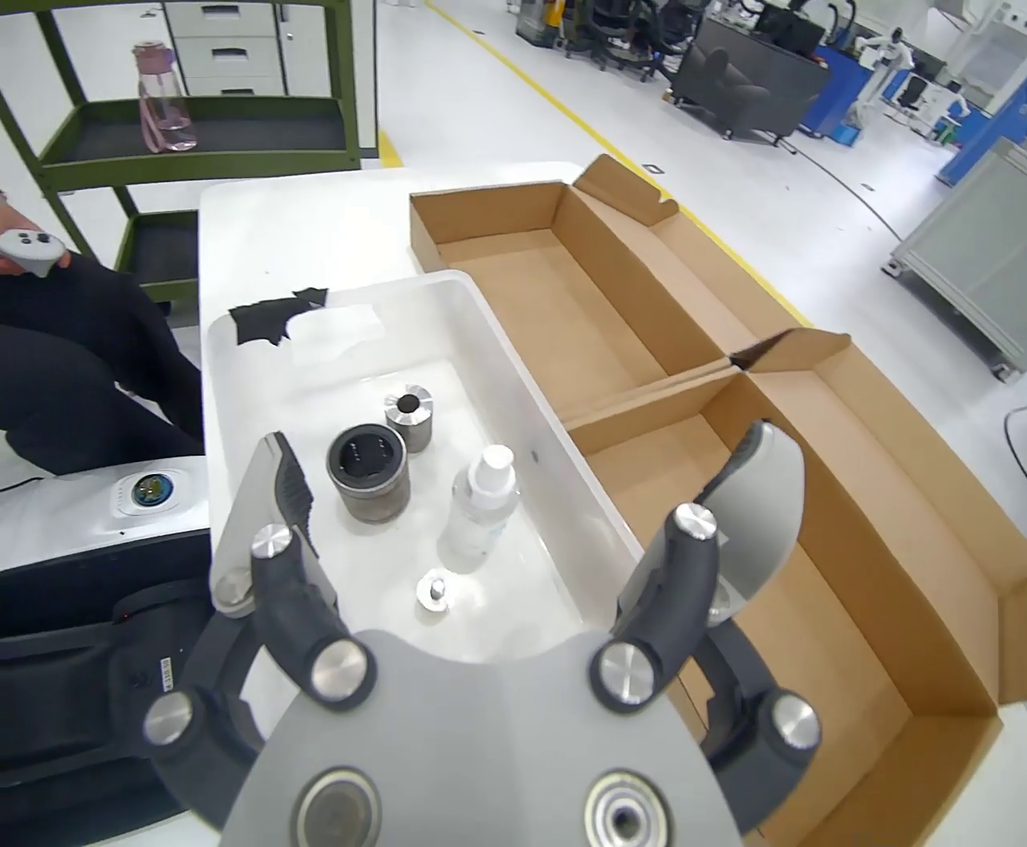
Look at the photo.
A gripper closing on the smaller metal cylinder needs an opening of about 3.4 centimeters.
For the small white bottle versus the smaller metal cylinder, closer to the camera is the small white bottle.
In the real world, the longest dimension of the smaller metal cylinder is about 5.4 centimeters.
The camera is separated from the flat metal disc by 23.4 centimeters.
